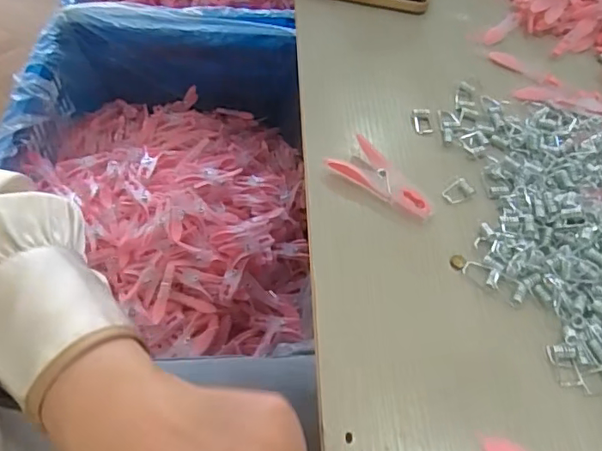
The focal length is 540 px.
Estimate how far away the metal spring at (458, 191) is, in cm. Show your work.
Edge pixels: (446, 203), (468, 183)
Physical span ≈ 2.1 cm
Span in pixels = √((468 − 446)² + (203 − 183)²) = 30 px
Distance from the camera = focal length × physical span / span in pixels = 540 × 2.1 / 30 = 37.8 cm
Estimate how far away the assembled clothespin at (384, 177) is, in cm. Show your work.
Edge pixels: (355, 137), (431, 213)
Physical span ≈ 7.5 cm
Span in pixels = √((431 − 355)² + (213 − 137)²) = 107 px
Distance from the camera = focal length × physical span / span in pixels = 540 × 7.5 / 107 = 37.9 cm
